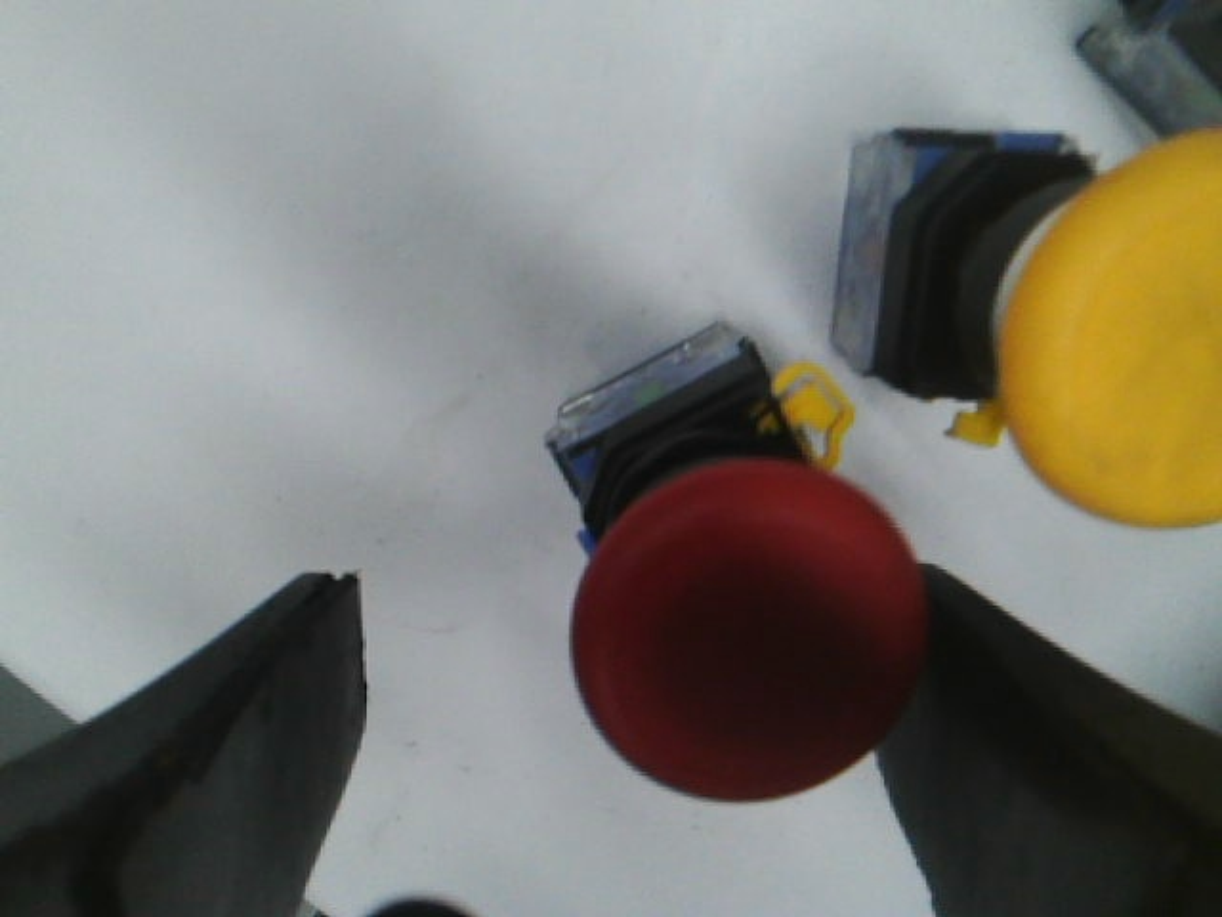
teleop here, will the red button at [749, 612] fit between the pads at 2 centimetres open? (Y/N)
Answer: N
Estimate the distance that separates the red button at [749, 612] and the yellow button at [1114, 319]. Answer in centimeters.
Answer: About 5 centimetres
